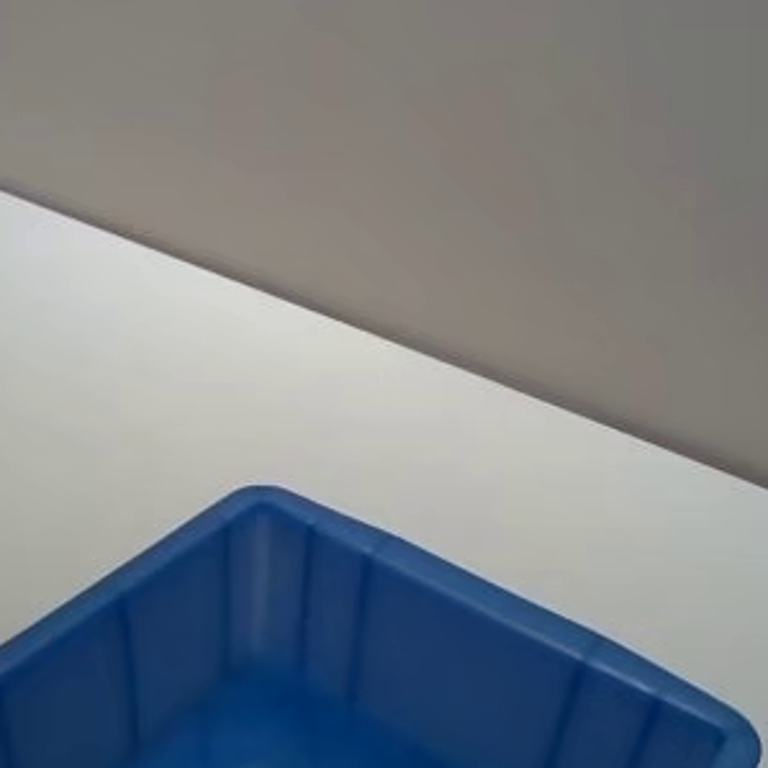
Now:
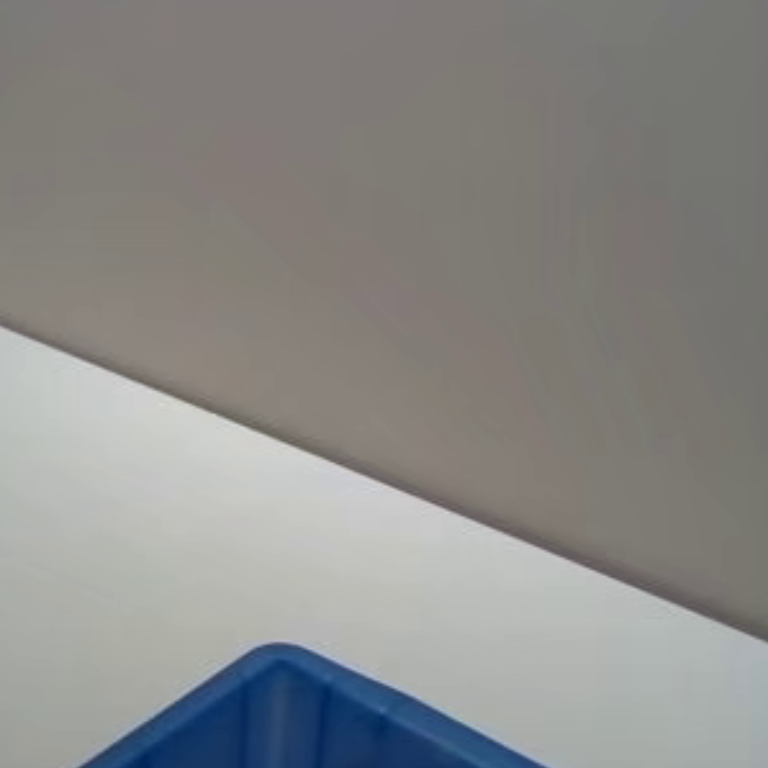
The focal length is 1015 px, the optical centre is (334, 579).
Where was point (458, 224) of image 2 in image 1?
[449, 45]
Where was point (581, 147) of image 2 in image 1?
out of view
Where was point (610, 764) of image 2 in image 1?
[604, 610]
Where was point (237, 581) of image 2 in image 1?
[222, 434]
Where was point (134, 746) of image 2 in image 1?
[112, 588]
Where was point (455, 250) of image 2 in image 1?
[446, 75]
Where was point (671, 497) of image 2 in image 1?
[672, 339]
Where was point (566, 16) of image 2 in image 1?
out of view
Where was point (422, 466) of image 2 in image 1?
[413, 314]
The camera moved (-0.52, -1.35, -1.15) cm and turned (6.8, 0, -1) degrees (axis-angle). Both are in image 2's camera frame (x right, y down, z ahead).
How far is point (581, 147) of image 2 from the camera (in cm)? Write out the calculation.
In image 1: out of view, so can't triangulate
Estimated depth ≈ 47.3 cm
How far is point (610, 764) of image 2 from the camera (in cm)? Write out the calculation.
In image 1: (604, 610)
Lens distortion: small
Without the rotation = (604, 610) rotated by (-6.8, 0, 1) degrees = (605, 736)
Disparity in y = 736 - 764 = -28 px
Pixels from centre = 736 - 579 = 157 px
Depth = (focal length * move down - pixels from centre * move ahead) / disparity = (1015 * (-1.35) - 157 * (-1.15)) / (-28) = (-1370.25 - (-180.55)) / (-28) = -1189.7 / (-28) = 42.5 cm
